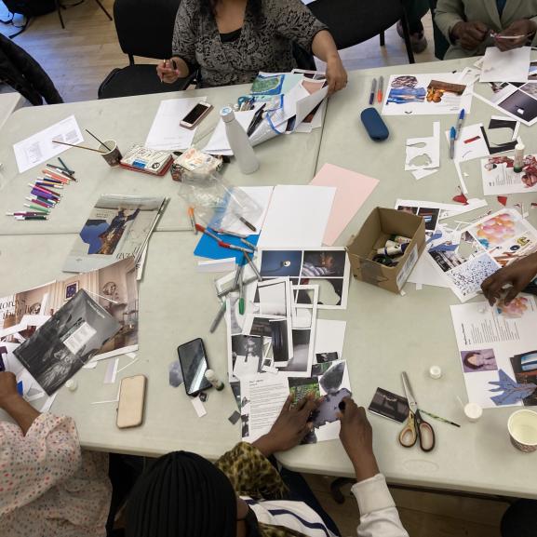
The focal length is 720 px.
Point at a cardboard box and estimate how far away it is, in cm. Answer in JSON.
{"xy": [378, 240], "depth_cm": 197.8}
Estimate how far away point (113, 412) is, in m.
1.870
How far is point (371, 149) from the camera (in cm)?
218.8
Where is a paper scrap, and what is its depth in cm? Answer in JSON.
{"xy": [342, 196], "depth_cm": 209.6}
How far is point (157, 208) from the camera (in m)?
2.264
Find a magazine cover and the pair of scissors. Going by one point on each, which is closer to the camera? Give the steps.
Magazine cover: at (66, 342), depth ≈ 202.0 cm
Pair of scissors: at (415, 423), depth ≈ 167.1 cm
Depths: 167.1 < 202.0
Closer to the camera: pair of scissors
